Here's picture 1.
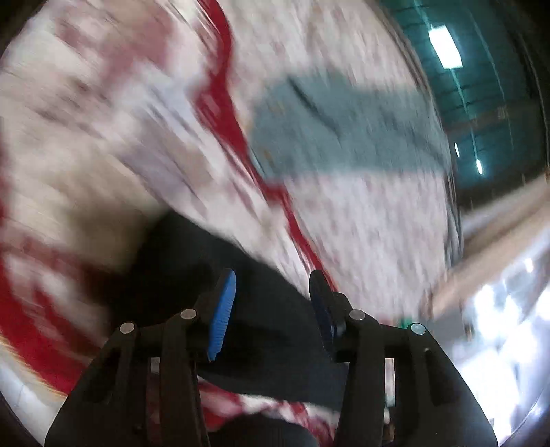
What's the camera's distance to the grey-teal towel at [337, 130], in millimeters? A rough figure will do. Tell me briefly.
445 millimeters.
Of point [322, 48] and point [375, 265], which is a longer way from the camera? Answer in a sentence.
Point [375, 265] is further away.
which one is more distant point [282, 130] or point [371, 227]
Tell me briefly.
Probably point [371, 227].
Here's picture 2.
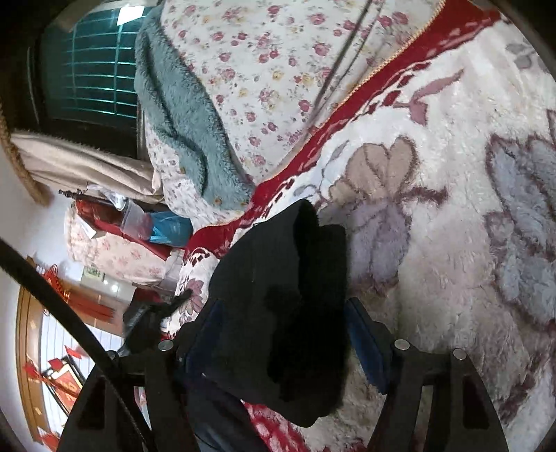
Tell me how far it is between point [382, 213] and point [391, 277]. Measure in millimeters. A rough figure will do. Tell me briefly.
Approximately 41 millimeters.
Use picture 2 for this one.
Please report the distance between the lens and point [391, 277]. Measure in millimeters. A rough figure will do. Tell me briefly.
Approximately 104 millimeters.
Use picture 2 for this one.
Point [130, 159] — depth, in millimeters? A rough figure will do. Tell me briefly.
Somewhere near 986 millimeters.
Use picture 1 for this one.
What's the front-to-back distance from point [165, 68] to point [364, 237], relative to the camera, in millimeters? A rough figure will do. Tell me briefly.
Roughly 415 millimeters farther from the camera.
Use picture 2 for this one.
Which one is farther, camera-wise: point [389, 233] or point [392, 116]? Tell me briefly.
point [392, 116]
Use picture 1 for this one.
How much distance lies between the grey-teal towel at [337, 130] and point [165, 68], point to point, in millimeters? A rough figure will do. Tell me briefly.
Straight line: 388 millimeters.
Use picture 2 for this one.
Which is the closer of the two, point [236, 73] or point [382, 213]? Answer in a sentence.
Point [382, 213] is closer to the camera.
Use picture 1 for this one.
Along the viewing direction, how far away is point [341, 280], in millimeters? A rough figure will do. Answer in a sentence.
The camera is 628 millimeters from point [341, 280].
